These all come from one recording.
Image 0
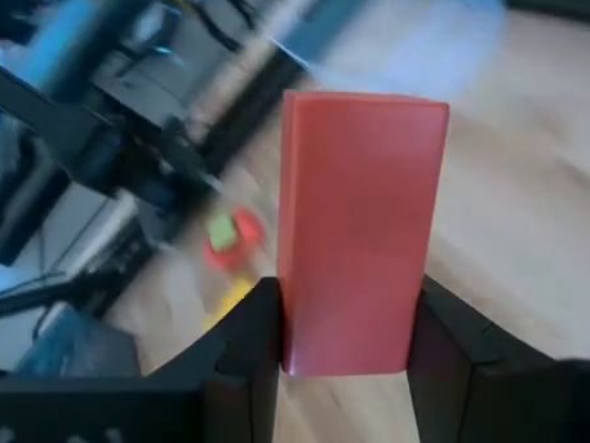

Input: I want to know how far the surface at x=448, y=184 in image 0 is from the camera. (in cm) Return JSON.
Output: {"result_cm": 32.3}
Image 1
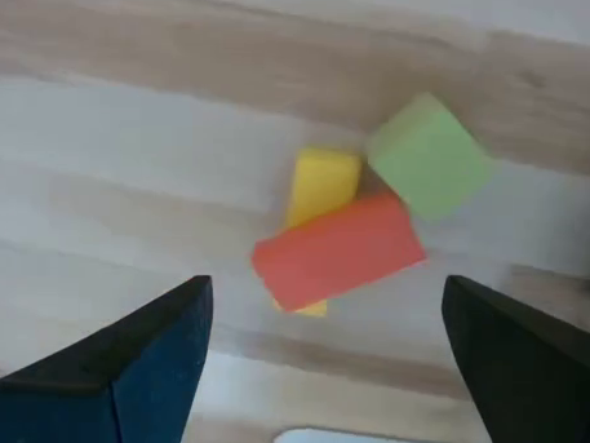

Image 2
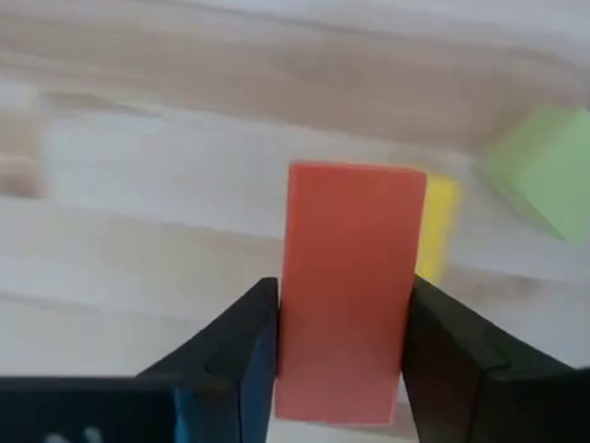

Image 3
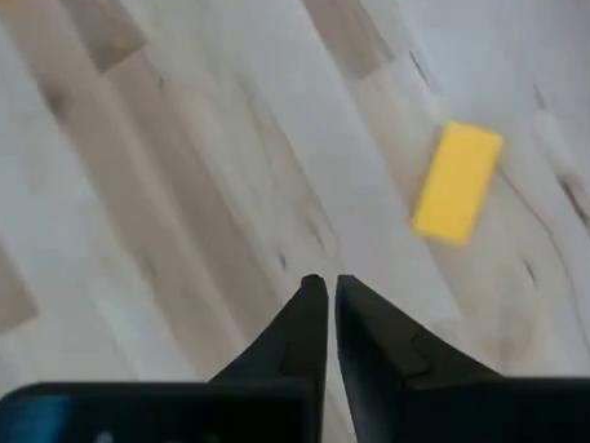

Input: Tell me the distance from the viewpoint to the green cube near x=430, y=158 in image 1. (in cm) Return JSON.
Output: {"result_cm": 14.3}
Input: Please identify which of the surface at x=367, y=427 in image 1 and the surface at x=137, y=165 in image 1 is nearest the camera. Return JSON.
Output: {"result": "surface at x=137, y=165 in image 1"}
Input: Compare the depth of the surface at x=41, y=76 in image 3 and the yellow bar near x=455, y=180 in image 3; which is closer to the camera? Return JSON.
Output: {"result": "yellow bar near x=455, y=180 in image 3"}
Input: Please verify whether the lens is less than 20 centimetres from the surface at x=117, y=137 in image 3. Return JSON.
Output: {"result": false}
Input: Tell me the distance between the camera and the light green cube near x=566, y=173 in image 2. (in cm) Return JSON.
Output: {"result_cm": 13.3}
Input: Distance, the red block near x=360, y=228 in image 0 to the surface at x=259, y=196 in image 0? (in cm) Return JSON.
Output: {"result_cm": 38.5}
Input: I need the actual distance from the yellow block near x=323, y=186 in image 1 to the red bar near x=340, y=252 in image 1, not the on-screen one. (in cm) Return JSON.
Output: {"result_cm": 2.7}
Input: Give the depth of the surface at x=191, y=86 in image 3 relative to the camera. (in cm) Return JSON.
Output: {"result_cm": 24.6}
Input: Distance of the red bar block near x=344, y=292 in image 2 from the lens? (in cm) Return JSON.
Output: {"result_cm": 9.3}
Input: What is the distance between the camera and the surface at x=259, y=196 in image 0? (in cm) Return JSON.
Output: {"result_cm": 46.4}
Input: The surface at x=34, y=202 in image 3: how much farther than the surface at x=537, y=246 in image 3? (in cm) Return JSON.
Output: {"result_cm": 5.0}
